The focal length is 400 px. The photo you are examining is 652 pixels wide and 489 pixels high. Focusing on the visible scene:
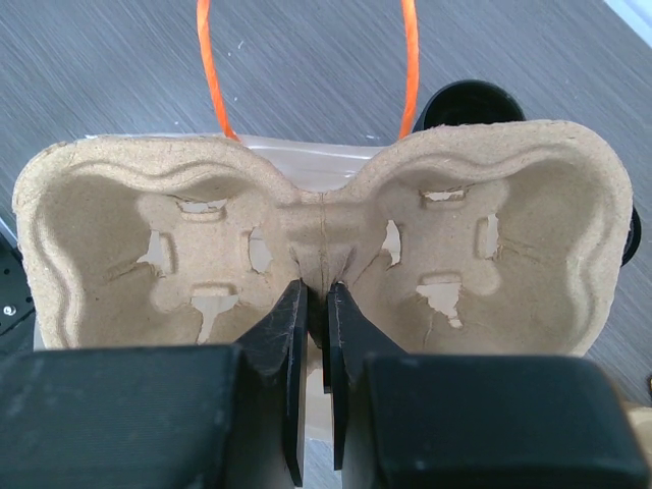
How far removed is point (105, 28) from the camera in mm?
465

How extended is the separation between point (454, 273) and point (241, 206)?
9.5 centimetres

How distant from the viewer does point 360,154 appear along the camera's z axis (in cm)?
45.0

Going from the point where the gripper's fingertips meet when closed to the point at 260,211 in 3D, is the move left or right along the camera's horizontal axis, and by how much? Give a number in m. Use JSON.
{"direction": "left", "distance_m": 0.022}

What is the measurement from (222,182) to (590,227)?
5.04 inches

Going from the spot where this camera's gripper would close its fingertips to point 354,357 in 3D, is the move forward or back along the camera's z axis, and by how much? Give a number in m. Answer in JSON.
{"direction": "back", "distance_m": 0.071}

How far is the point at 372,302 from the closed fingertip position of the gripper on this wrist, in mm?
30

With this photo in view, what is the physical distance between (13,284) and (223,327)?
1.266ft

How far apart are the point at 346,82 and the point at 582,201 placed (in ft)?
1.224

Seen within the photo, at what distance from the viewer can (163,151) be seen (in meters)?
0.124

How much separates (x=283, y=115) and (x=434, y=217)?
1.111 ft

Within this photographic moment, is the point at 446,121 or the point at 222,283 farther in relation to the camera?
the point at 446,121

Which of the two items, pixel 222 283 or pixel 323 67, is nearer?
pixel 222 283

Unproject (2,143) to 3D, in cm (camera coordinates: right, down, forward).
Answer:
(-37.1, -11.5, 45.0)

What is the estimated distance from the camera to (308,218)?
0.131 meters

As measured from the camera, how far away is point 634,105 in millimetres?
461

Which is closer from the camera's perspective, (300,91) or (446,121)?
(446,121)

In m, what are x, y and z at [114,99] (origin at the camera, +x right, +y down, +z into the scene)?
(-0.246, -0.167, 0.456)

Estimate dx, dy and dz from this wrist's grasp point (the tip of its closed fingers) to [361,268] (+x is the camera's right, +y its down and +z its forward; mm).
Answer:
(15, -9, 1)

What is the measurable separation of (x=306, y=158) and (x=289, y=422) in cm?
39.6

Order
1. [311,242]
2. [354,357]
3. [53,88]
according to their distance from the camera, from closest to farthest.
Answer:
[354,357]
[311,242]
[53,88]

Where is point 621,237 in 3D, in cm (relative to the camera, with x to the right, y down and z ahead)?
(10.1, -0.2, 13.6)

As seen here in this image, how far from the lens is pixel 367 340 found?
0.293ft

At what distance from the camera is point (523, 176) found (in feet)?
0.474

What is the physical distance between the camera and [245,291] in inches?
6.54

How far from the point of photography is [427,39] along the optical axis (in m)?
0.468

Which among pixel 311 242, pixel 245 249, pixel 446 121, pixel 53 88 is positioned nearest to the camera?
pixel 311 242
